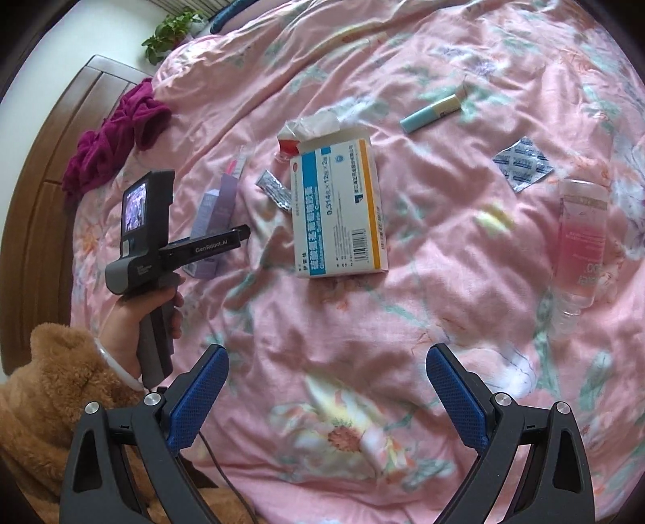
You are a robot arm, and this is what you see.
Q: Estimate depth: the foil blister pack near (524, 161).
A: 142mm from the camera.
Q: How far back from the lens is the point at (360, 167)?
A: Roughly 195mm.
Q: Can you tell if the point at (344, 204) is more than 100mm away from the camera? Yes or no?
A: yes
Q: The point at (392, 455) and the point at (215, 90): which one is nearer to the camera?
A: The point at (392, 455) is in front.
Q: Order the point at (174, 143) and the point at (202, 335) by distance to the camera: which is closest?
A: The point at (202, 335) is closest.
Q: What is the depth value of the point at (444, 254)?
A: It's roughly 185mm from the lens.
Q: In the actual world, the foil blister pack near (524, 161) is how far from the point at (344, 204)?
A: Best guess: 167mm.
